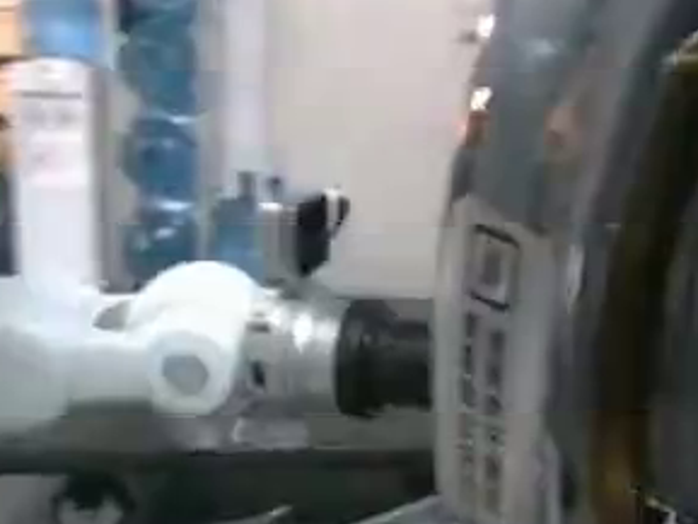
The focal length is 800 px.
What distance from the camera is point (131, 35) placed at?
2.18 meters

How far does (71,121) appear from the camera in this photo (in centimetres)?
215.2

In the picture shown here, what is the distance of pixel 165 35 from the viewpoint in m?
2.19

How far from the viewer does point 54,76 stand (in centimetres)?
213.3
